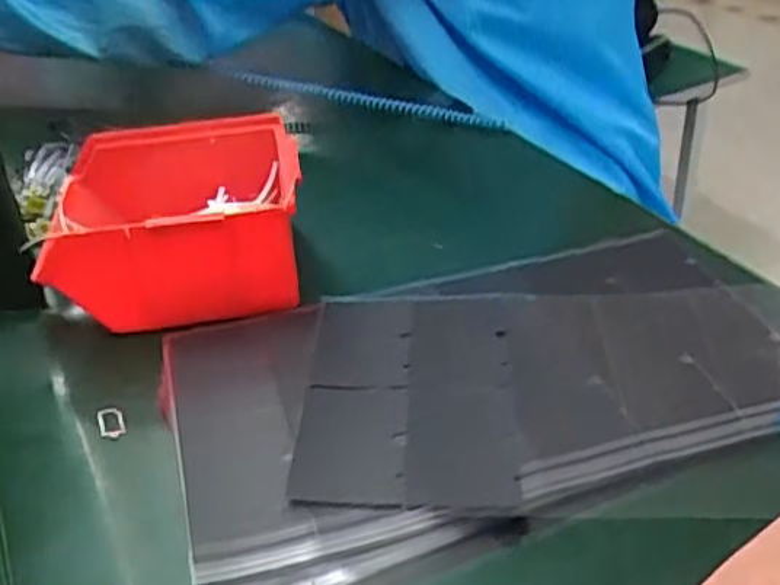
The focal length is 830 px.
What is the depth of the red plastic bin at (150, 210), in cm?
46.9
